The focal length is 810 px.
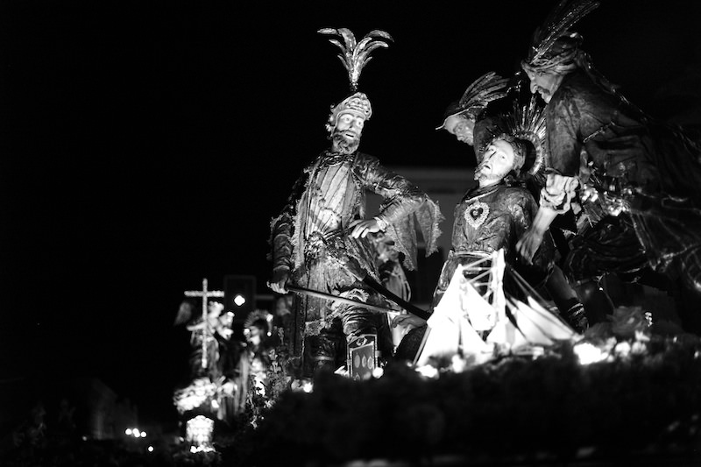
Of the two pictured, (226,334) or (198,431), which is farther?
(226,334)

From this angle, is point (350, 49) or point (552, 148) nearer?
point (552, 148)

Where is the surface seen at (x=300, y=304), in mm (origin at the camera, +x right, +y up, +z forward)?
(-525, -739, 8453)

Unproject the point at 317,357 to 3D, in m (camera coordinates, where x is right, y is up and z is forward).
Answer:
(-0.32, -1.22, 8.02)

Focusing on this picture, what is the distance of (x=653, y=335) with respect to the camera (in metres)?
5.42

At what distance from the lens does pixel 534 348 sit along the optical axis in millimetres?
5527

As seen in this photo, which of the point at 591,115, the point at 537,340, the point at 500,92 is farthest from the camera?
the point at 500,92

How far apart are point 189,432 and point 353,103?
19.0ft

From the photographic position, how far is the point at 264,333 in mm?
14180

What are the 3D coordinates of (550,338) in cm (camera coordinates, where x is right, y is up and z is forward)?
(141, -74, 570)

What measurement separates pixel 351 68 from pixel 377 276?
2.43 meters

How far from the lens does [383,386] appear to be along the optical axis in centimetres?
450

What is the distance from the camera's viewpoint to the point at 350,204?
8.65 m

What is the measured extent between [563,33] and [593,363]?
3496 mm

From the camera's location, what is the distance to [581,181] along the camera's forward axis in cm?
679

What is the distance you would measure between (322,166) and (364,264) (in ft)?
4.06

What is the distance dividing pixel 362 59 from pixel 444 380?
5.28 m

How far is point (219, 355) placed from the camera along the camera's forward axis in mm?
15016

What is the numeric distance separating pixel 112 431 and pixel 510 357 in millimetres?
23527

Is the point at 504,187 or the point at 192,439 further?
the point at 192,439

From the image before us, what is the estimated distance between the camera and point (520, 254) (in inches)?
276

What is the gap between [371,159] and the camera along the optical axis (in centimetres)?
874

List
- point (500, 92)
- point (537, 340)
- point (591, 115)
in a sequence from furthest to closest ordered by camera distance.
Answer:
point (500, 92) > point (591, 115) > point (537, 340)
